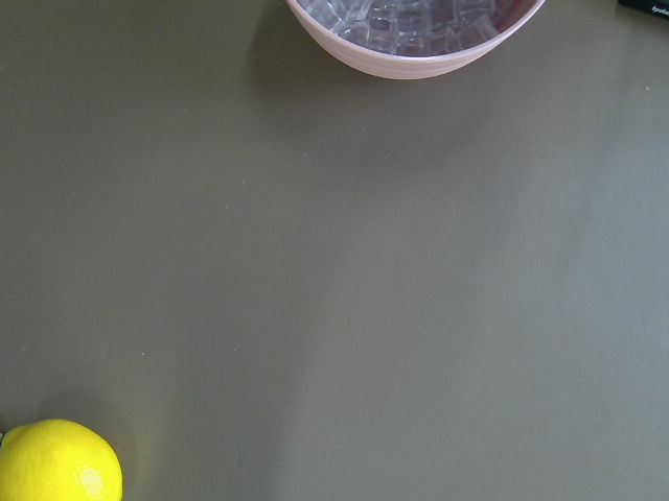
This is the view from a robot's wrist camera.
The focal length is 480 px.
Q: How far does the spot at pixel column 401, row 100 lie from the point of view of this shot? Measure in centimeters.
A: about 39.5 cm
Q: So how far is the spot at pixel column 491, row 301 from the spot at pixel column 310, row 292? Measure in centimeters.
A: about 14.2 cm
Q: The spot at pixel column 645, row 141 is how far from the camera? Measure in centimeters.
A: about 39.1 cm
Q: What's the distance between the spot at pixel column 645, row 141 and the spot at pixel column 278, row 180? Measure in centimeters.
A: about 29.9 cm
